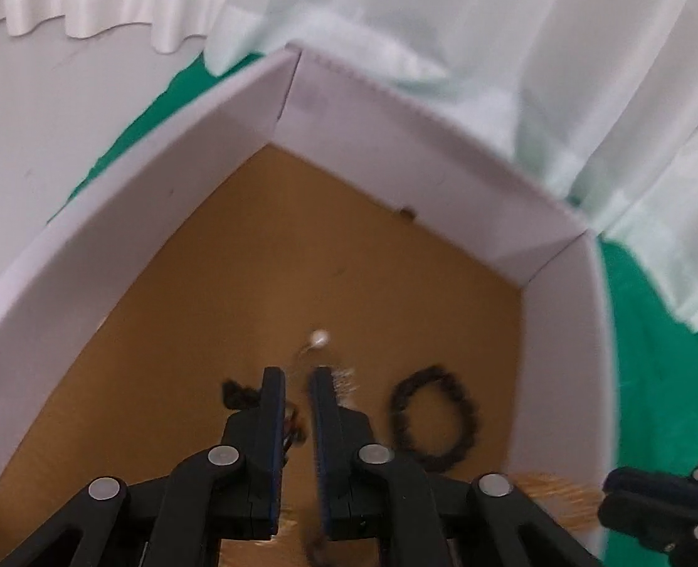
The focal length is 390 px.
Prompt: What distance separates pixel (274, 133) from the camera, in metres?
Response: About 0.329 metres.

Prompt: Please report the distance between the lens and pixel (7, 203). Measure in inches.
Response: About 8.2 inches.

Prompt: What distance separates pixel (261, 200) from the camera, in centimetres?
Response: About 29.1 centimetres.

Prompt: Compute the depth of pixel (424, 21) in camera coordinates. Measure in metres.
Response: About 0.375 metres.

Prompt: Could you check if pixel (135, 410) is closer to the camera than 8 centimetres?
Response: No.

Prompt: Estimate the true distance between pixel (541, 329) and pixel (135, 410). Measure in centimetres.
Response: About 31.3 centimetres.

